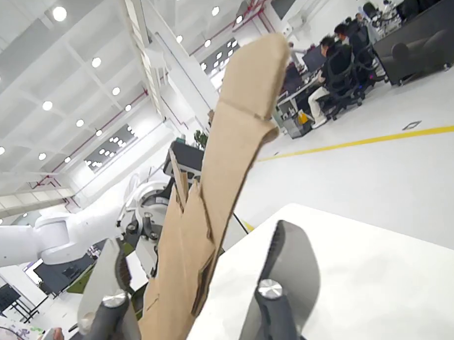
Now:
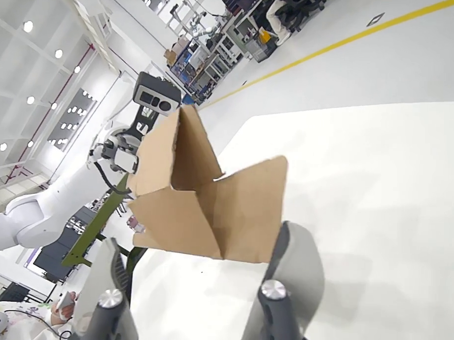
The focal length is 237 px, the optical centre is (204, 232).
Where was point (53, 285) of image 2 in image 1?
[45, 296]
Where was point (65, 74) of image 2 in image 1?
[116, 109]
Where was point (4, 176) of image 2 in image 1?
[34, 182]
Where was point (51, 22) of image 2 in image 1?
[117, 64]
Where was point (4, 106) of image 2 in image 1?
[54, 122]
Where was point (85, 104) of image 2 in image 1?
[127, 137]
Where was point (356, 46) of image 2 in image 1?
[388, 145]
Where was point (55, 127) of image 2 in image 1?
[94, 151]
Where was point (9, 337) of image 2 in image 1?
out of view
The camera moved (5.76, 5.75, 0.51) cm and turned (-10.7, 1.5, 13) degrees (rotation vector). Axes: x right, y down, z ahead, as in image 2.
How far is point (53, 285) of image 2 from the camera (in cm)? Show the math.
Match in image 1: (45, 296)
Lens distortion: too large to triangulate
Estimated depth ~ 438.1 cm
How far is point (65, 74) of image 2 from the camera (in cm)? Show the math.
Match in image 1: (116, 109)
Lens distortion: too large to triangulate
Estimated depth ~ 539.0 cm
